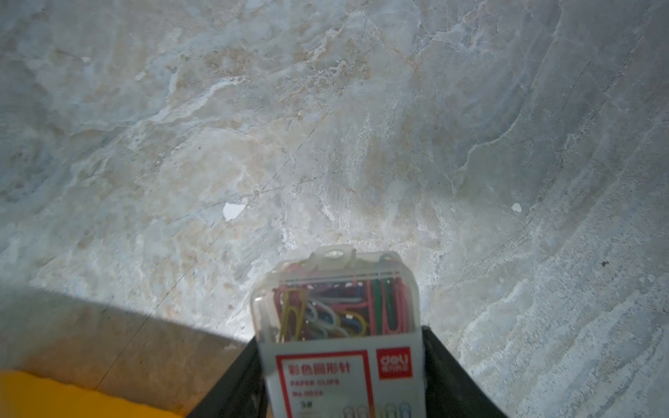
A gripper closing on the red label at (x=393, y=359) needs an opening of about 0.4 inches.
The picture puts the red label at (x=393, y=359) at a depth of 2.9 inches.
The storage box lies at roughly 2.9 inches from the camera.
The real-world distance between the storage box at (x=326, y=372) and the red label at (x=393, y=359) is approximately 0.9 inches.
